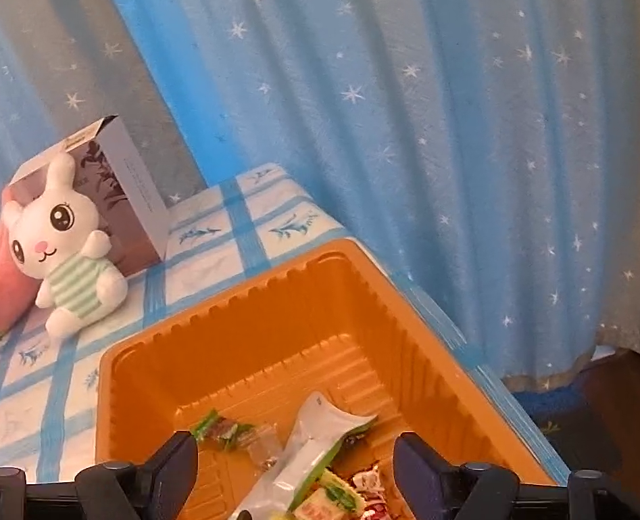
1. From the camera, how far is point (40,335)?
561 mm.
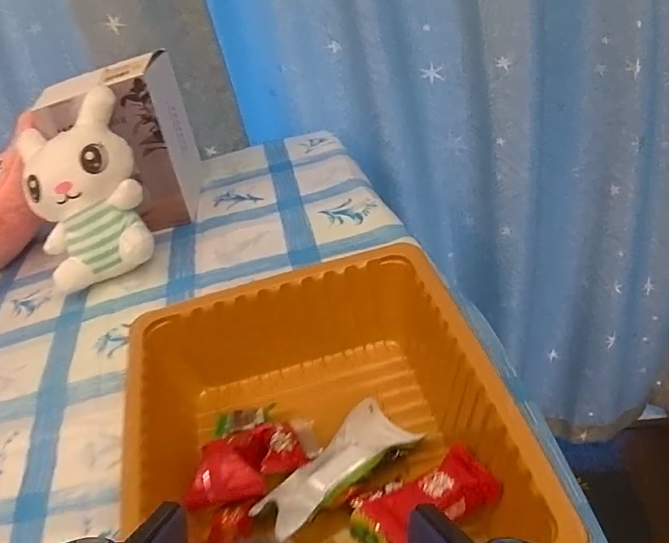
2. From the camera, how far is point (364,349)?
445 mm.
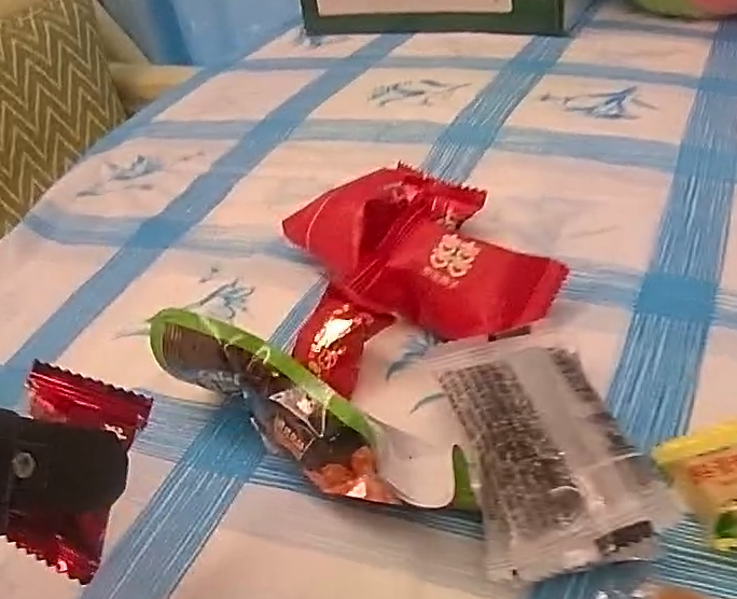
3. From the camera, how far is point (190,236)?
368 mm.
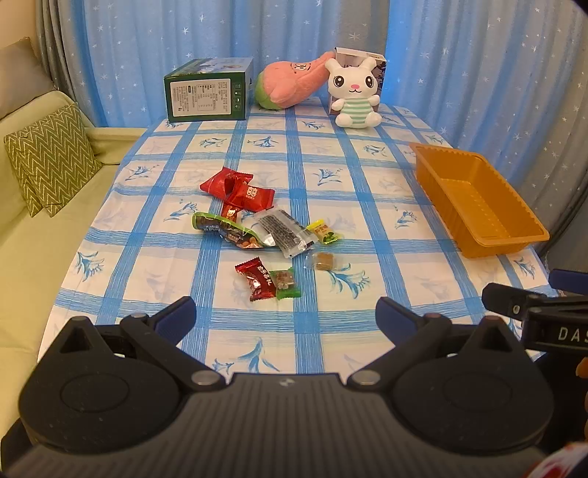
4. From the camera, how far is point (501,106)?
709 mm.
